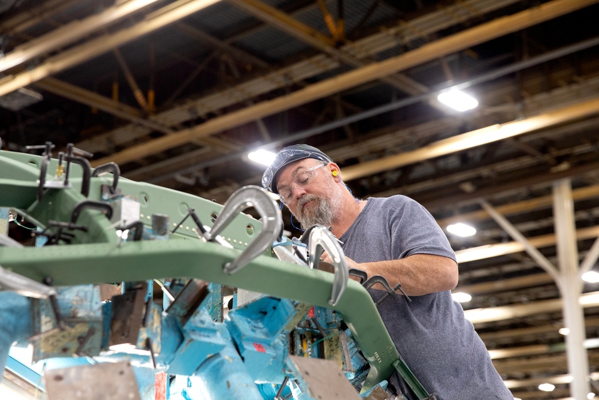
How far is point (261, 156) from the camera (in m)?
8.20
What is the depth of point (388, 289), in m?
1.96
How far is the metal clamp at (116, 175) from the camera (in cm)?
171.6
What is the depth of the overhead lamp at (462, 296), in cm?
1346.1
